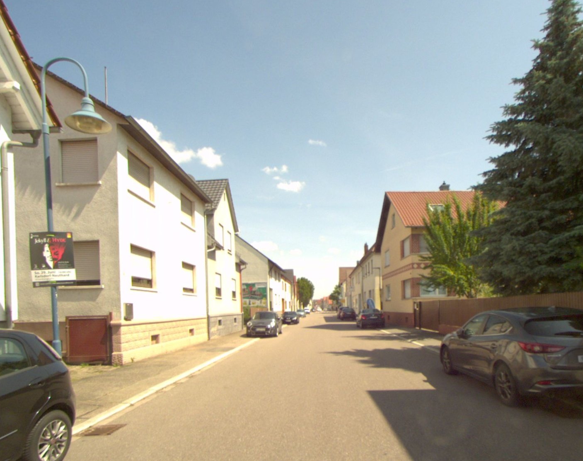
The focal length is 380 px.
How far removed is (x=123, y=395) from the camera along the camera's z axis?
7.30 meters

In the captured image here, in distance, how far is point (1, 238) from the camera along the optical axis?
6.83 m

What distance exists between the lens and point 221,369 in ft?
34.5

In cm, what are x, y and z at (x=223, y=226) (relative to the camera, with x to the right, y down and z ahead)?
(-392, -12, 2289)

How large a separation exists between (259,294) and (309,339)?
25134 millimetres

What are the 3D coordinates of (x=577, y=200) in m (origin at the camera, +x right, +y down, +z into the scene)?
(7.34, -0.75, 9.61)

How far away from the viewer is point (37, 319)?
10.8 meters

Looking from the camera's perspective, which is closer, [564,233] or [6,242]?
[6,242]

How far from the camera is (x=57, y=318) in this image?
10.7 metres

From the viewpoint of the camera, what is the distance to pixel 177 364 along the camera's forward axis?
11.1m

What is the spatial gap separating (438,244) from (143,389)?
14557mm

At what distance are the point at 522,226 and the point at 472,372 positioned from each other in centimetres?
573

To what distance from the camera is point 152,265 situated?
13.1m

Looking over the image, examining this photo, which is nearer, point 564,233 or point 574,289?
point 574,289

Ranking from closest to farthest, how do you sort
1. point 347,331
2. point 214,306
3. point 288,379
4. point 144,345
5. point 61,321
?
point 288,379 < point 61,321 < point 144,345 < point 214,306 < point 347,331

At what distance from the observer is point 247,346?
1631cm

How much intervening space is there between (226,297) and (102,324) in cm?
1206

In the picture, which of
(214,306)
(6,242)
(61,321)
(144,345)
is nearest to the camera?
(6,242)

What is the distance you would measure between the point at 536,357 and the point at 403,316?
2202cm

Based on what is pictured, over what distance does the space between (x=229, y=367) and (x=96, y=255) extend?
15.8 feet

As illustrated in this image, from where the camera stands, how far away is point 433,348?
12992 mm

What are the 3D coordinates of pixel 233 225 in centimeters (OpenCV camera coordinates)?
(-377, -19, 2570)

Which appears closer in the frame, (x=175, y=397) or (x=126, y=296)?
(x=175, y=397)
